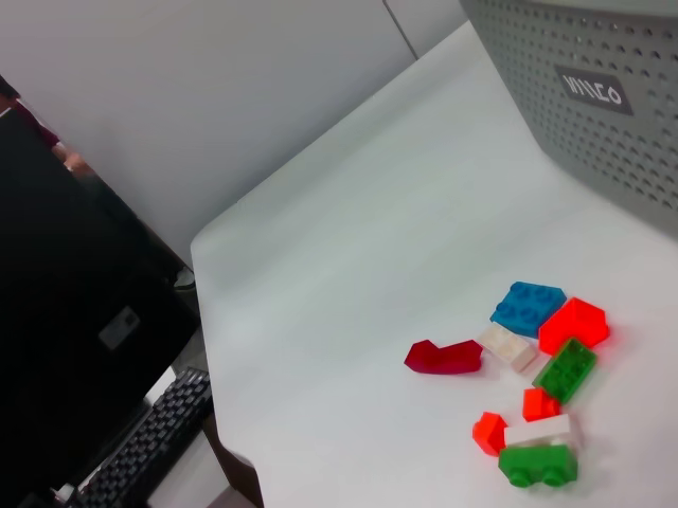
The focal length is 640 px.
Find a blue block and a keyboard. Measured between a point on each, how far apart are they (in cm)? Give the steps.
Blue block: at (528, 304), depth ≈ 37.7 cm
Keyboard: at (132, 471), depth ≈ 83.4 cm
Offset in the image plane ≈ 45.5 cm
Depth offset = 83.4 - 37.7 = 45.7 cm
Distance = √(offset in the image plane² + depth offset²) = √(45.5² + 45.7²) = 64.5 cm
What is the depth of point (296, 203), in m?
0.69
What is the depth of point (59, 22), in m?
0.69
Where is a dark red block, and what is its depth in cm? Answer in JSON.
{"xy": [427, 359], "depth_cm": 39.5}
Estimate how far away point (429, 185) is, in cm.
55.7
